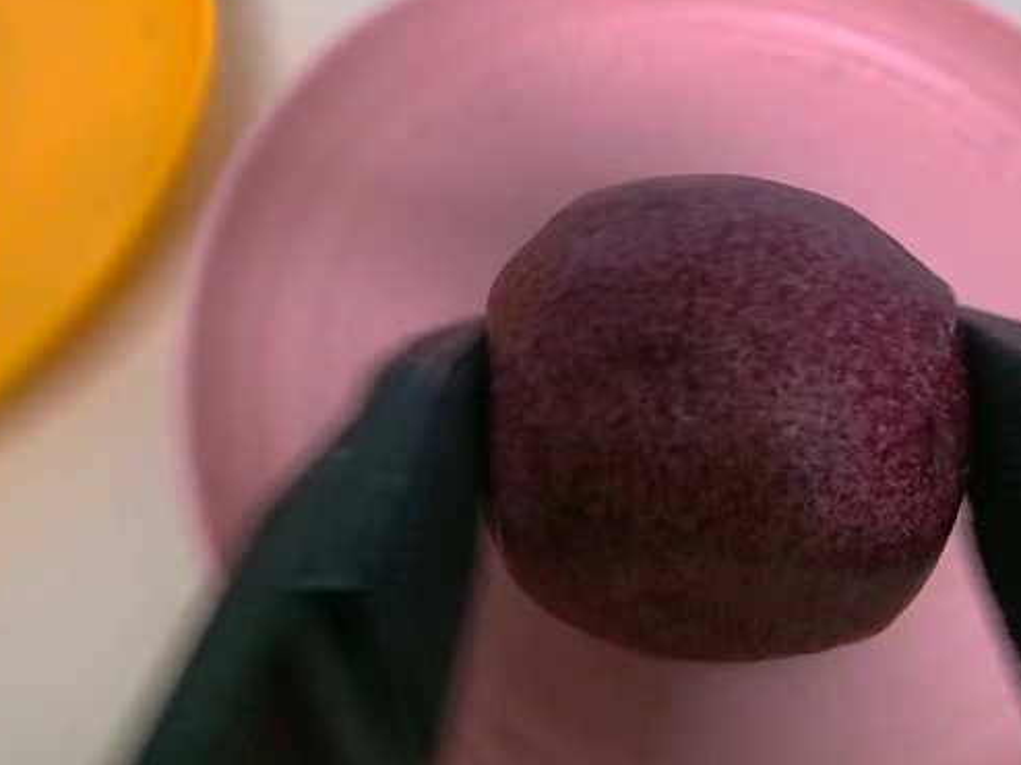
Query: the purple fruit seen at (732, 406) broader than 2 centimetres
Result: yes
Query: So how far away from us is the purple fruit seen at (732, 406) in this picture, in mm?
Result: Somewhere near 77 millimetres.
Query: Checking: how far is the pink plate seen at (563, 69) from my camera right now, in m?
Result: It's 0.186 metres away.
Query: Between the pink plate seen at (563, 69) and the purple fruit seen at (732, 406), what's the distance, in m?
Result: It comes to 0.128 metres.
